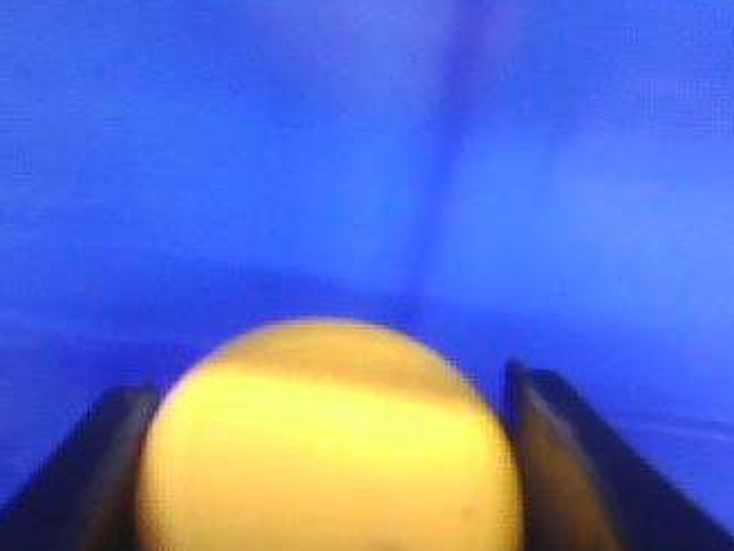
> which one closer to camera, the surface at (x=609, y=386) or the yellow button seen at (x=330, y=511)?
The yellow button seen at (x=330, y=511)
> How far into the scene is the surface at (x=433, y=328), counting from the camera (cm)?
Roughly 16.8 cm
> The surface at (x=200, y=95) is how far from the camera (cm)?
Roughly 11.4 cm
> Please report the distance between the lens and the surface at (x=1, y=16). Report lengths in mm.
Roughly 105 mm
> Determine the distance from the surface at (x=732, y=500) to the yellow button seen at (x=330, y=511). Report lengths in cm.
Roughly 11.8 cm
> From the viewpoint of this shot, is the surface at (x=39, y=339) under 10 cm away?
No
